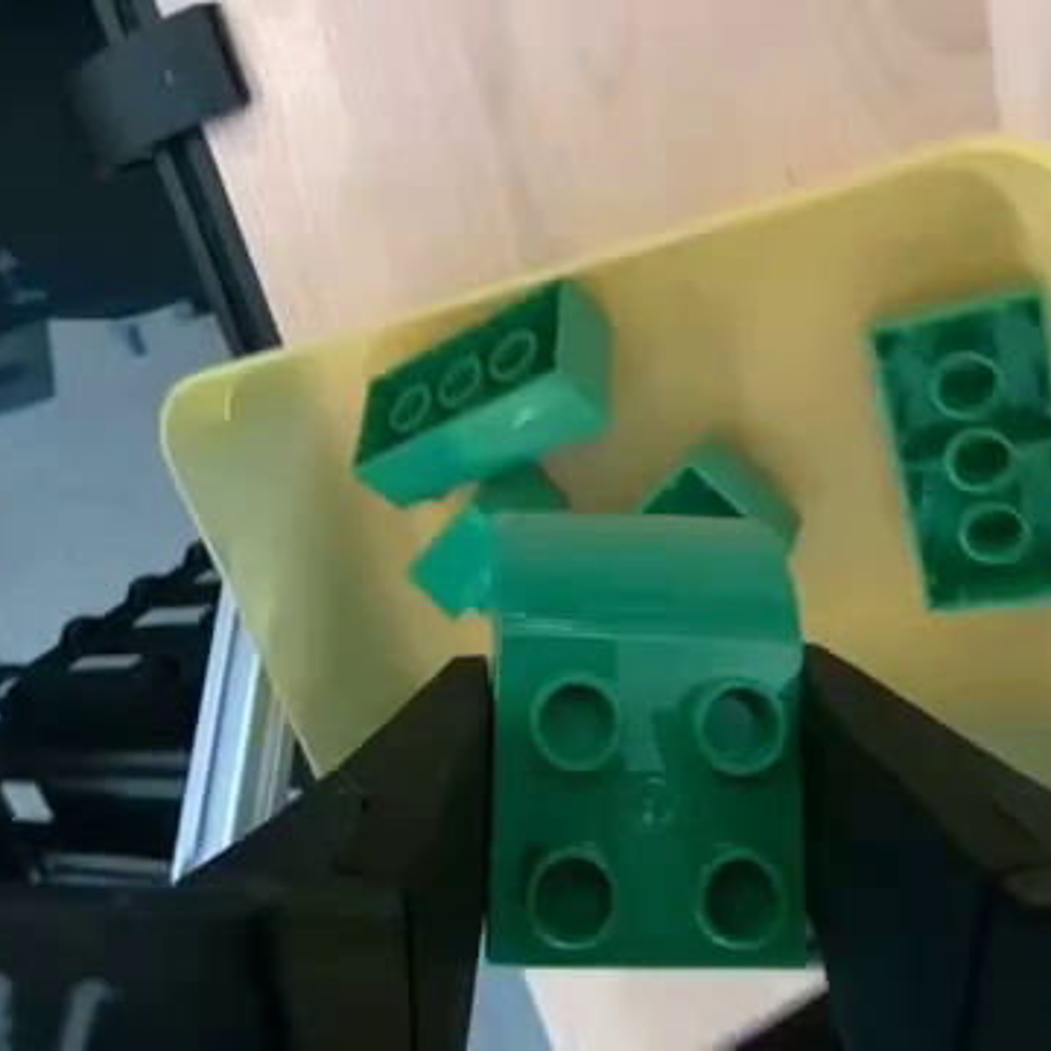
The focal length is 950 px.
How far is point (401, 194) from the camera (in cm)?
23.9
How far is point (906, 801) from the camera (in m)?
0.07
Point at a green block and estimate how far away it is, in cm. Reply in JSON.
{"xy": [646, 877], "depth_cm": 8.9}
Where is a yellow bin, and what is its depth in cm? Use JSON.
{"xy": [742, 302], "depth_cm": 21.5}
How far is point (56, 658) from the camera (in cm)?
43.3
